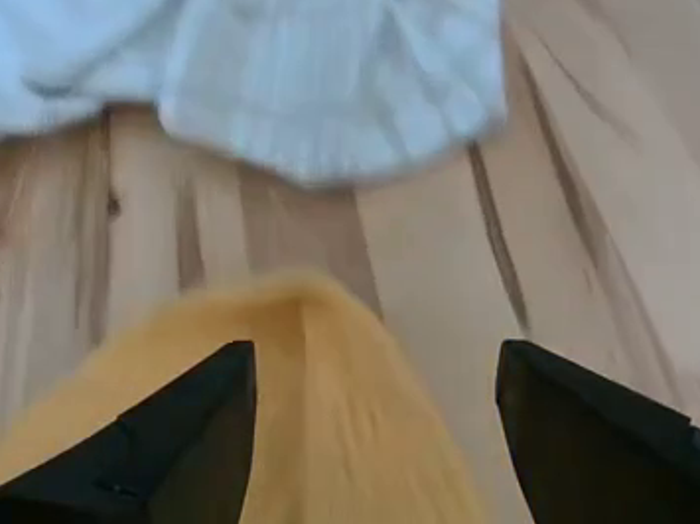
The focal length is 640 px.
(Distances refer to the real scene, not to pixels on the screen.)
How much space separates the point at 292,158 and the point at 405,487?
0.126 metres

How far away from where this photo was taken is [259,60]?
26.3cm

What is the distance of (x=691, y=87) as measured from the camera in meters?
0.281

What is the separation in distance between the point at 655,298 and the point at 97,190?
0.215 meters

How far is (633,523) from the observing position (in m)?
0.068

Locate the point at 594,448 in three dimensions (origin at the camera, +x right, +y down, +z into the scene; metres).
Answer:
(0.028, 0.021, 0.075)

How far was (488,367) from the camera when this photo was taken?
0.215 metres

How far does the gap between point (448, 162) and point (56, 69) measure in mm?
163

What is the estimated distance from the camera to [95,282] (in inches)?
9.14

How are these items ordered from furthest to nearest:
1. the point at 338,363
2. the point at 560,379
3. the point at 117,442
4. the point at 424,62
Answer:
the point at 424,62 → the point at 338,363 → the point at 560,379 → the point at 117,442

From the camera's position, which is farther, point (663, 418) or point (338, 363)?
point (338, 363)

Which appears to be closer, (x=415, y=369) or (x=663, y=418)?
(x=663, y=418)

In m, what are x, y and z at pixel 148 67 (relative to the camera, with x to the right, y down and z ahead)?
(-0.084, -0.081, 0.260)

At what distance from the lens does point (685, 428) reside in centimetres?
7.4

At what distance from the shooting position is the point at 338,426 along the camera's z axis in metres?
0.204

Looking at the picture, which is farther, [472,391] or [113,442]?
[472,391]

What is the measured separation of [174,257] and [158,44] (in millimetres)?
96

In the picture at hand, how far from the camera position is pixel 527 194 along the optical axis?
253 millimetres

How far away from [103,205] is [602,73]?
0.220m

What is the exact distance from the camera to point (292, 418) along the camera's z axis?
0.204 m

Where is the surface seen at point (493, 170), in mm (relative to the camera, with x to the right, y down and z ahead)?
(57, -37, 259)

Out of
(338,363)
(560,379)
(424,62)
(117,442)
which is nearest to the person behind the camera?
(117,442)

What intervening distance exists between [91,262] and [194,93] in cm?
7.8
